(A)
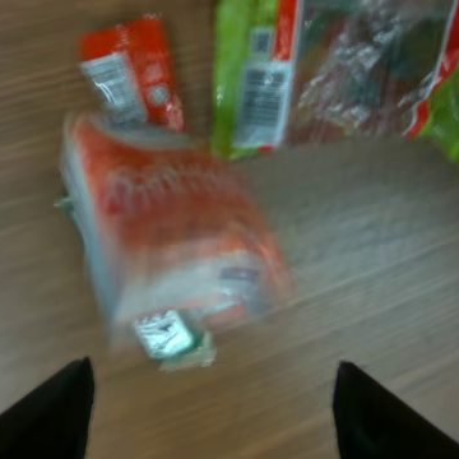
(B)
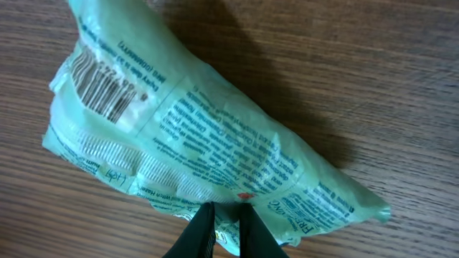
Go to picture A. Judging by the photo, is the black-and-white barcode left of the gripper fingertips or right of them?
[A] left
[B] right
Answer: A
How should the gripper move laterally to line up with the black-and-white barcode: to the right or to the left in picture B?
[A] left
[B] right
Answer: A
